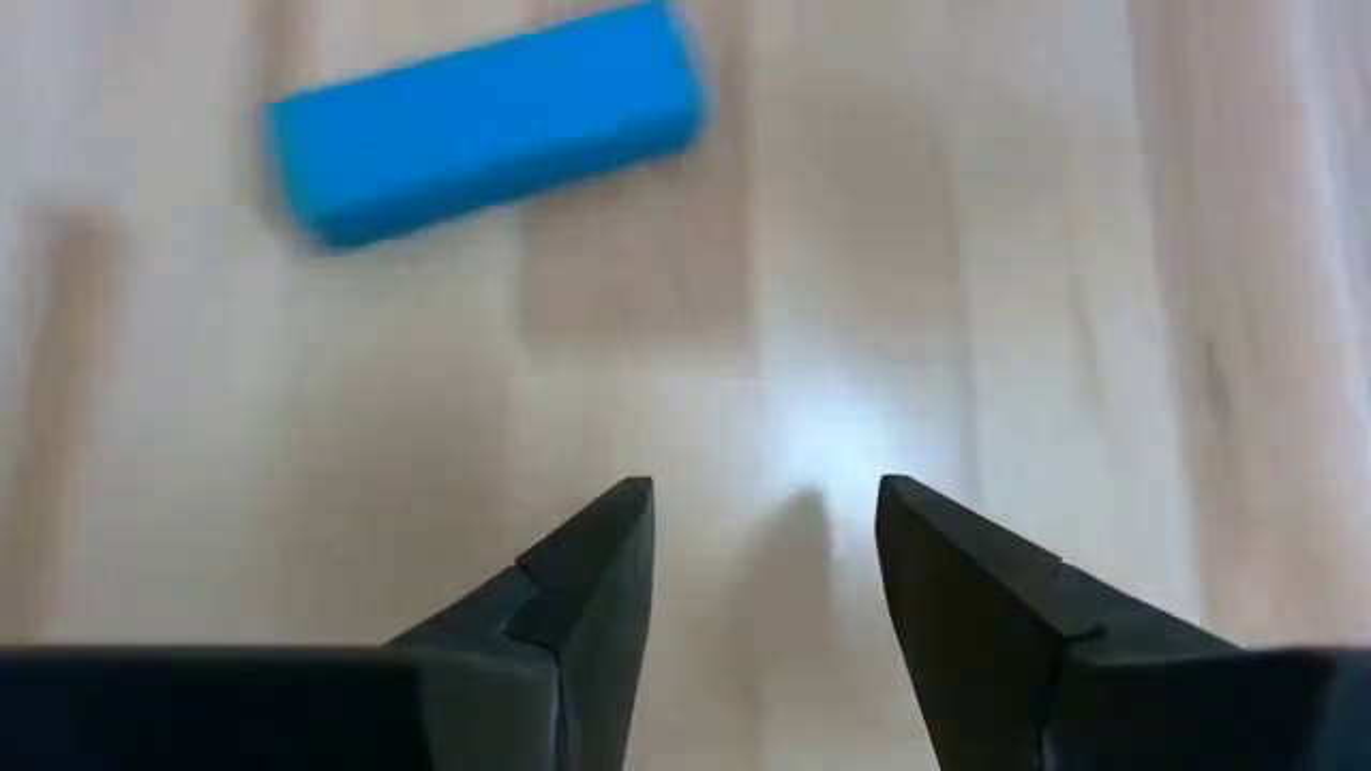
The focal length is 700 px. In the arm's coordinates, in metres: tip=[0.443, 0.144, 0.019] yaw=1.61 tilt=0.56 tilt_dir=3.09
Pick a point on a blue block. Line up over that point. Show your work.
Blue block: at (420, 142)
Spot straight below the gripper: (747, 511)
Offset right in the image ≈ -0.061 m
Offset up in the image ≈ 0.066 m
Image right, in the arm's axes = (cos(yaw), sin(yaw)) = (cos(1.61), sin(1.61)) = (-0.039, 0.999)
Image up, in the arm's axes = (-sin(yaw), cos(yaw)) = (-0.999, -0.039)
Move = offset right * image right + offset up * image up = -0.061 * (-0.039, 0.999) + 0.066 * (-0.999, -0.039) = (-0.064, -0.064) m
Target = tip + move = (0.443, 0.144) + (-0.064, -0.064) = (0.379, 0.080) m
Length of the move = sqrt((-0.064)^2 + (-0.064)^2) = 0.091 m
Lined up before the move (within 0.02 m)? 0.091 >= 0.02, so no
